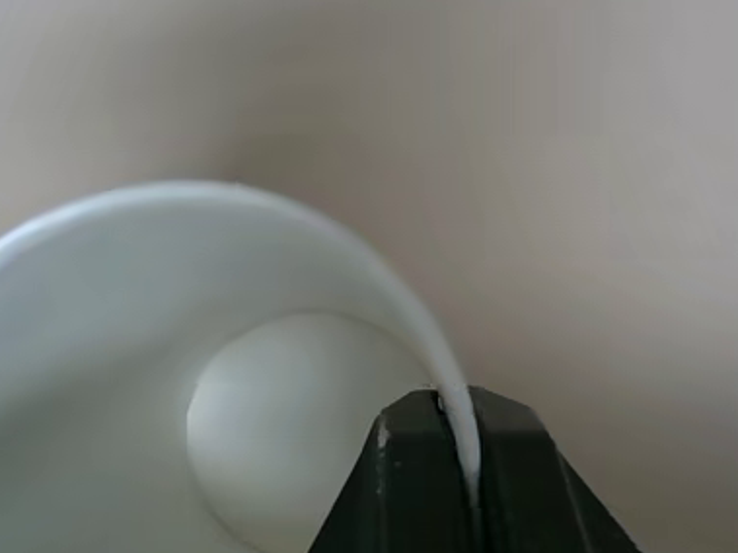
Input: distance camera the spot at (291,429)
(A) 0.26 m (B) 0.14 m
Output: B
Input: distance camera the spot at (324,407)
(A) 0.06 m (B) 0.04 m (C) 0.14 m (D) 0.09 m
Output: C
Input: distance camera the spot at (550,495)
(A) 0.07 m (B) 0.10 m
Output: A
